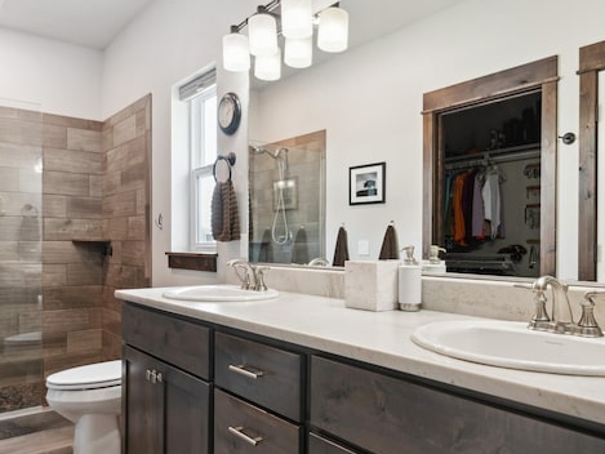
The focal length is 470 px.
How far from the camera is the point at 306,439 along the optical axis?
1078 mm

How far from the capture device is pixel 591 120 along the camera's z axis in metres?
1.16

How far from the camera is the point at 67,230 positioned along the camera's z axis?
3709 mm

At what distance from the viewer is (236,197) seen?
7.84ft

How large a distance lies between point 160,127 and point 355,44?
65.2 inches

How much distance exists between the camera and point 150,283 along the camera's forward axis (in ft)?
10.2

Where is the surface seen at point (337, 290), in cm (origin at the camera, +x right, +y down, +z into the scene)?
(14, 25, 182)

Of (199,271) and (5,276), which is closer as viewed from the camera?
(199,271)

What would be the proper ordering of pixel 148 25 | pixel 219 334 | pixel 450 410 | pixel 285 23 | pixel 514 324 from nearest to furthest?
pixel 450 410 → pixel 514 324 → pixel 219 334 → pixel 285 23 → pixel 148 25

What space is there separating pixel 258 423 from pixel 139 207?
2.37 m

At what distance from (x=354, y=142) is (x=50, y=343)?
301 centimetres

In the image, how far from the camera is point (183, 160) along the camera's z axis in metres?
2.94

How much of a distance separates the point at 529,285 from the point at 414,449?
598mm

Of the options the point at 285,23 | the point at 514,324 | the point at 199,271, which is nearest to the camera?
the point at 514,324

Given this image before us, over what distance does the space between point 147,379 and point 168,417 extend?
0.68 feet

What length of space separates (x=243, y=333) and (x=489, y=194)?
810 mm

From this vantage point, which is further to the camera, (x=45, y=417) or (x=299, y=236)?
(x=45, y=417)

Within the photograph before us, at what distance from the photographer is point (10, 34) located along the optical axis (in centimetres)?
349

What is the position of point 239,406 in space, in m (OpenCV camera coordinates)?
(-0.17, 0.50, 1.30)

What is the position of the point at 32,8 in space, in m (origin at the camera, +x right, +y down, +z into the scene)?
(-1.75, -1.42, 3.19)

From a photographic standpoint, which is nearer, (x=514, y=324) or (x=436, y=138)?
(x=514, y=324)

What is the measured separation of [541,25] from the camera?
126 cm

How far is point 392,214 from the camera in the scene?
1610mm
